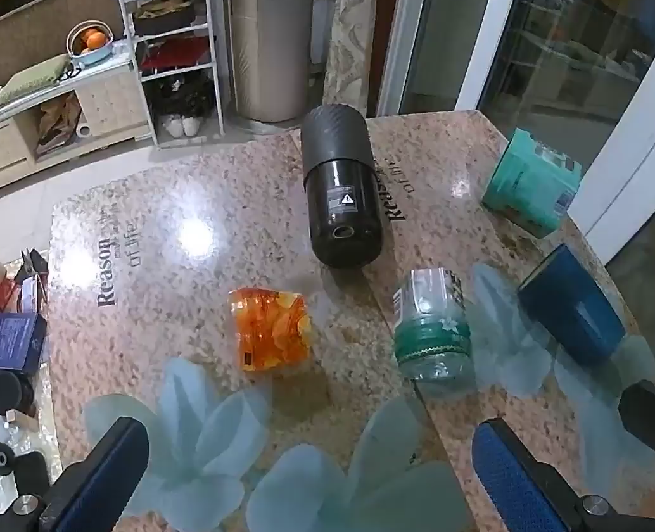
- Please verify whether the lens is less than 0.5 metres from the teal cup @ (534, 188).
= yes
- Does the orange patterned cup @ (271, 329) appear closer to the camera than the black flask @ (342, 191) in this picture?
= yes
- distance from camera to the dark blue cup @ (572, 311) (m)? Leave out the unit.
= 0.322
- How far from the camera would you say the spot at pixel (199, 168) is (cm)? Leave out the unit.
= 44.6
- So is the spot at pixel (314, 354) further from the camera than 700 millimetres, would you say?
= no
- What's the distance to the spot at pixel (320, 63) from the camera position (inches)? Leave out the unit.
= 64.8
